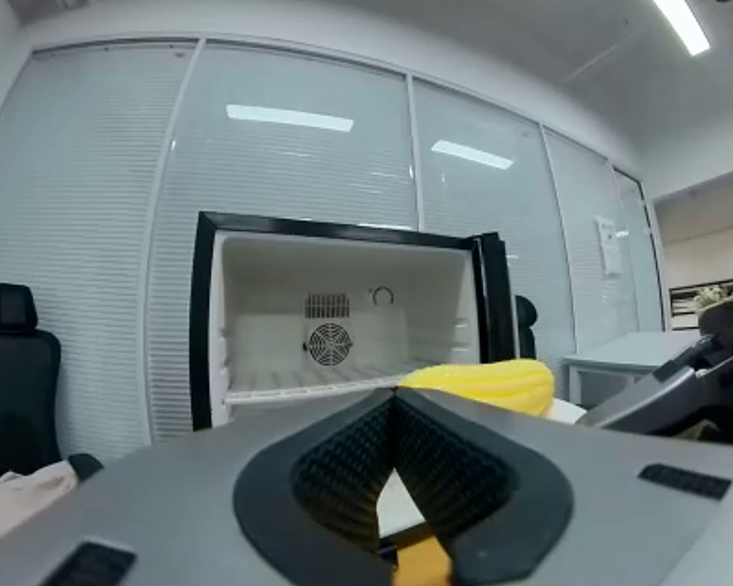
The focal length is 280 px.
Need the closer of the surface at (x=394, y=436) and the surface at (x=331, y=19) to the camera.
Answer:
the surface at (x=394, y=436)
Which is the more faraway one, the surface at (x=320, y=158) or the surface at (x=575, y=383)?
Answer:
the surface at (x=575, y=383)
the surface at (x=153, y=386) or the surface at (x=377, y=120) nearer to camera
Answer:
the surface at (x=153, y=386)
